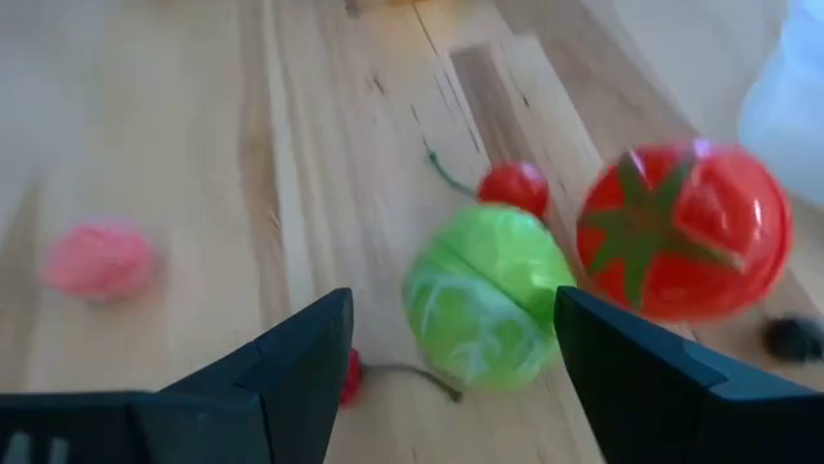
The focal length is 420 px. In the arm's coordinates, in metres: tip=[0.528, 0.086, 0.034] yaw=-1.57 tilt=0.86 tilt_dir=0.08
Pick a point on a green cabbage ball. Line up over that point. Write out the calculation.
Green cabbage ball: at (491, 295)
Where the gripper would land: (459, 307)
Gap right in the image ~ 0.008 m
Gap up in the image ~ 0.003 m
Image right, in the arm's axes = (cos(yaw), sin(yaw)) = (cos(-1.57), sin(-1.57)) = (0.001, -1.000)
Image up, in the arm's axes = (-sin(yaw), cos(yaw)) = (1.000, 0.001)
Move = gap right * image right + gap up * image up = 0.008 * (0.001, -1.000) + 0.003 * (1.000, 0.001) = (0.003, -0.008) m
Goal = tip + move = (0.528, 0.086) + (0.003, -0.008) = (0.531, 0.078) m
Length of the move = sqrt(0.003**2 + (-0.008)**2) = 0.009 m
Lined up before moving (within 0.02 m)? 0.009 < 0.02, so yes
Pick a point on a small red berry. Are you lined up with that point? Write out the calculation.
Small red berry: at (513, 184)
Where the gripper would land: (459, 307)
Gap right in the image ~ 0.020 m
Gap up in the image ~ 0.047 m
Image right, in the arm's axes = (cos(yaw), sin(yaw)) = (cos(-1.57), sin(-1.57)) = (0.001, -1.000)
Image up, in the arm's axes = (-sin(yaw), cos(yaw)) = (1.000, 0.001)
Move = gap right * image right + gap up * image up = 0.020 * (0.001, -1.000) + 0.047 * (1.000, 0.001) = (0.047, -0.020) m
Goal = tip + move = (0.528, 0.086) + (0.047, -0.020) = (0.575, 0.066) m
Length of the move = sqrt(0.047**2 + (-0.020)**2) = 0.051 m
Lined up (within 0.02 m)? 0.051 >= 0.02, so no
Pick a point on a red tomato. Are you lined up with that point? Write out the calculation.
Red tomato: at (683, 232)
Where the gripper would land: (459, 307)
Gap right in the image ~ 0.058 m
Gap up in the image ~ 0.016 m
Image right, in the arm's axes = (cos(yaw), sin(yaw)) = (cos(-1.57), sin(-1.57)) = (0.001, -1.000)
Image up, in the arm's axes = (-sin(yaw), cos(yaw)) = (1.000, 0.001)
Move = gap right * image right + gap up * image up = 0.058 * (0.001, -1.000) + 0.016 * (1.000, 0.001) = (0.016, -0.058) m
Goal = tip + move = (0.528, 0.086) + (0.016, -0.058) = (0.544, 0.028) m
Length of the move = sqrt(0.016**2 + (-0.058)**2) = 0.060 m
Lined up (within 0.02 m)? 0.060 >= 0.02, so no
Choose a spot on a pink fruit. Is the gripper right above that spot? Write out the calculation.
Pink fruit: at (99, 258)
Where the gripper would land: (459, 307)
Gap right in the image ~ -0.119 m
Gap up in the image ~ 0.022 m
Image right, in the arm's axes = (cos(yaw), sin(yaw)) = (cos(-1.57), sin(-1.57)) = (0.001, -1.000)
Image up, in the arm's axes = (-sin(yaw), cos(yaw)) = (1.000, 0.001)
Move = gap right * image right + gap up * image up = -0.119 * (0.001, -1.000) + 0.022 * (1.000, 0.001) = (0.022, 0.119) m
Goal = tip + move = (0.528, 0.086) + (0.022, 0.119) = (0.550, 0.205) m
Length of the move = sqrt(0.022**2 + 0.119**2) = 0.121 m
Lined up (within 0.02 m)? 0.121 >= 0.02, so no
